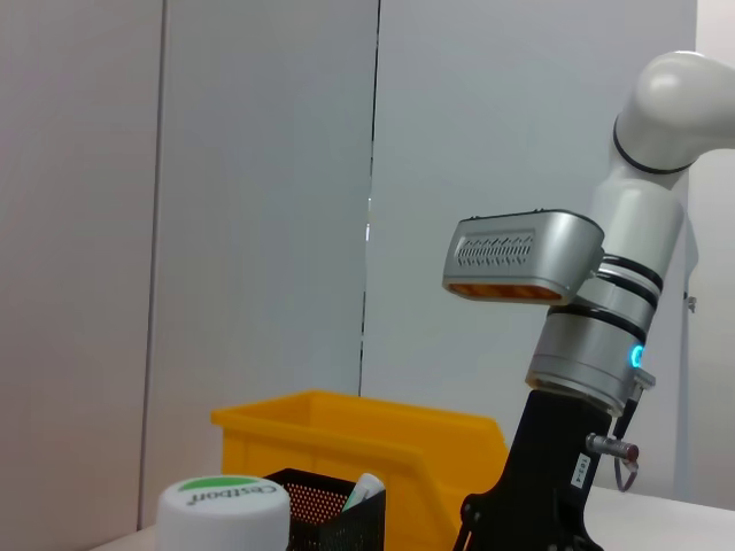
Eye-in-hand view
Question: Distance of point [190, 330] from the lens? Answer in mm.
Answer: Close to 670 mm.

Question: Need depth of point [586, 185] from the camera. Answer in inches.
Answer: About 34.5 in from the camera.

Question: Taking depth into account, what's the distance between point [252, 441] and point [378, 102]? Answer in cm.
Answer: The distance is about 60.3 cm.

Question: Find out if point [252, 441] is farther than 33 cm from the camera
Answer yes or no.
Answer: Yes.

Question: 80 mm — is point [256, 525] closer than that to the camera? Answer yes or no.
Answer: No.

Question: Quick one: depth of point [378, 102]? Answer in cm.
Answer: 99.0 cm, roughly.

